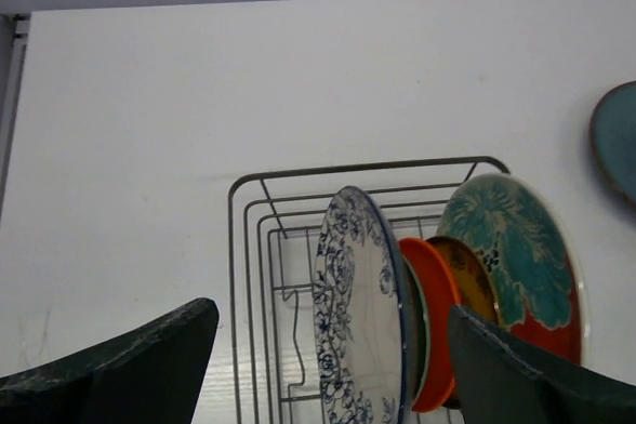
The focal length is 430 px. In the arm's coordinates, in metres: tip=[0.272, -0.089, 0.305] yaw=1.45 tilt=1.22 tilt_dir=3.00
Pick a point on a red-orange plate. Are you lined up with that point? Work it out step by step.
Red-orange plate: pixel (438, 283)
Spot straight below the gripper: (320, 375)
Offset right in the image ≈ 0.086 m
Offset up in the image ≈ 0.060 m
Image right, in the arm's axes = (cos(yaw), sin(yaw)) = (cos(1.45), sin(1.45)) = (0.121, 0.993)
Image up, in the arm's axes = (-sin(yaw), cos(yaw)) = (-0.993, 0.121)
Move = offset right × image right + offset up × image up = 0.086 × (0.121, 0.993) + 0.060 × (-0.993, 0.121) = (-0.049, 0.093) m
New position = tip + move = (0.272, -0.089) + (-0.049, 0.093) = (0.223, 0.004) m
Length of the move = √((-0.049)² + 0.093²) = 0.105 m
Lined up (within 0.02 m)? 0.105 ≥ 0.02, so no
